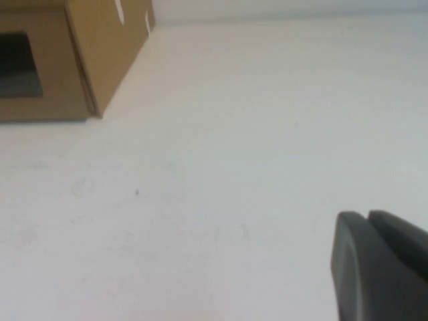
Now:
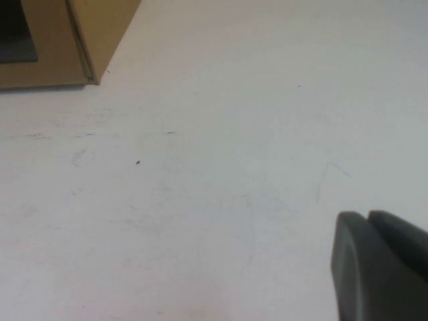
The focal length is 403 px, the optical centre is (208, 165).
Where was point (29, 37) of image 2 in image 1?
[36, 72]
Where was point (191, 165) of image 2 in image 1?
[188, 196]
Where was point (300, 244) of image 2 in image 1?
[294, 274]
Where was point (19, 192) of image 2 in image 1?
[18, 219]
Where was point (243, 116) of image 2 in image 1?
[239, 150]
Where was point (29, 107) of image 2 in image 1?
[32, 138]
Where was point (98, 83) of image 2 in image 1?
[101, 117]
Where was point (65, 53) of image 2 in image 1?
[70, 88]
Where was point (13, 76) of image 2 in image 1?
[18, 109]
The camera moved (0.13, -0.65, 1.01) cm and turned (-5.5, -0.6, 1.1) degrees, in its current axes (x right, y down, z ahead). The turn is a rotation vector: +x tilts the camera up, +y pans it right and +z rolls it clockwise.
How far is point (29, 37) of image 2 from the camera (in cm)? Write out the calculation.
Same point in image 1: (36, 72)
Lens distortion: small
Without the rotation = (36, 72) rotated by (5.5, 0.6, -1.1) degrees = (34, 34)
Parallax in x = 34 - 29 = 5 px, too small to triangulate
Estimated depth: about 40.9 cm
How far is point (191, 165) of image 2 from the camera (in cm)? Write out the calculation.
Same point in image 1: (188, 196)
Lens distortion: small
Without the rotation = (188, 196) rotated by (5.5, 0.6, -1.1) degrees = (193, 158)
Parallax in y = 158 - 165 = -7 px, too small to triangulate
Estimated depth: about 33.4 cm
